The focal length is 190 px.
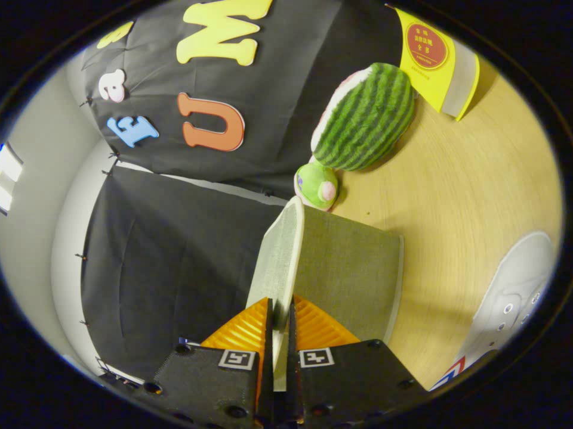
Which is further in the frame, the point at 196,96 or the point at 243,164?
the point at 243,164

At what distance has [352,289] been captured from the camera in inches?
6.66

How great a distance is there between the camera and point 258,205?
102.7 cm

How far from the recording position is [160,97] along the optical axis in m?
0.458

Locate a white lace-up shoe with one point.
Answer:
(515, 291)

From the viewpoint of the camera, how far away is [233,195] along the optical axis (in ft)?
3.353

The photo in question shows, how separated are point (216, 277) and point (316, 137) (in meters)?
0.936

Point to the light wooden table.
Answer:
(458,190)

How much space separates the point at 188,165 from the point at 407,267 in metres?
0.986

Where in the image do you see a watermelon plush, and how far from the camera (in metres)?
(369,117), 0.238 metres

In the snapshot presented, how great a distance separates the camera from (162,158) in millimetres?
814

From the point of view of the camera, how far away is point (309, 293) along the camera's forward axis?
0.496 ft

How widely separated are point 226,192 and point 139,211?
0.574 metres

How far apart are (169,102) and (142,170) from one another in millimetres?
663

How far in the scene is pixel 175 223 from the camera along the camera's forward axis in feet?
3.127

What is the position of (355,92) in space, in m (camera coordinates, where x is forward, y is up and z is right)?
(0.222, 0.215, 0.108)

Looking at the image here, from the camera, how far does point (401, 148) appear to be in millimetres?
283

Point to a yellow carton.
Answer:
(433, 57)

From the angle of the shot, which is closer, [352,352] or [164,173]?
[352,352]

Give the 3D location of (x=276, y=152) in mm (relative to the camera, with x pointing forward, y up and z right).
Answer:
(709, 277, -37)

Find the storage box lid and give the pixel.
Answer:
(279,263)

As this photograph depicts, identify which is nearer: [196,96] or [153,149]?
[196,96]

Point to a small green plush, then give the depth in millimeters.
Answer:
(317, 186), 463 millimeters
